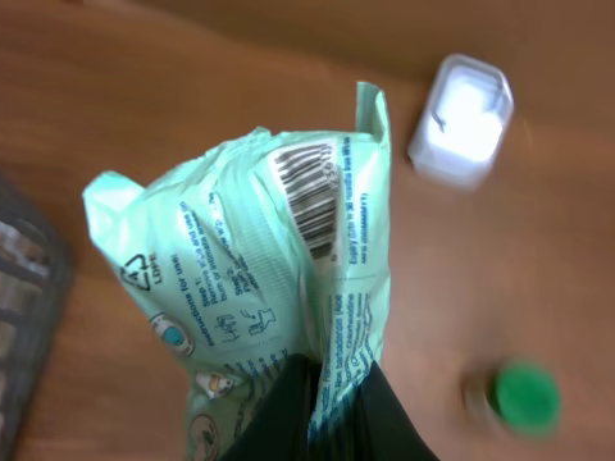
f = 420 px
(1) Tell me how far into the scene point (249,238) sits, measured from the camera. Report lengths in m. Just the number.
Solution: 0.090
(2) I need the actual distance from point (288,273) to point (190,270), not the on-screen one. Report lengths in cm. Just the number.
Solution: 2.2
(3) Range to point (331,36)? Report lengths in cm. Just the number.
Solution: 62.8
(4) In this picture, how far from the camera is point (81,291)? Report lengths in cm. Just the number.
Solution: 48.3
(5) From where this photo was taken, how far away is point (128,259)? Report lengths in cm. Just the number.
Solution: 9.5
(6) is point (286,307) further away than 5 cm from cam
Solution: Yes
